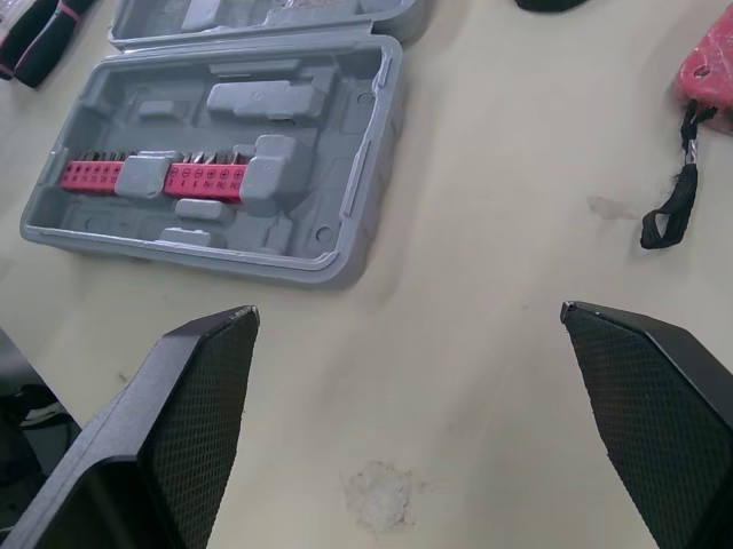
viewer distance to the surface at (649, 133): 18.0 centimeters.
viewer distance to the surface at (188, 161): 23.6 centimeters.
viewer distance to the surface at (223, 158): 22.7 centimeters.
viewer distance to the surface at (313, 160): 21.6 centimeters.
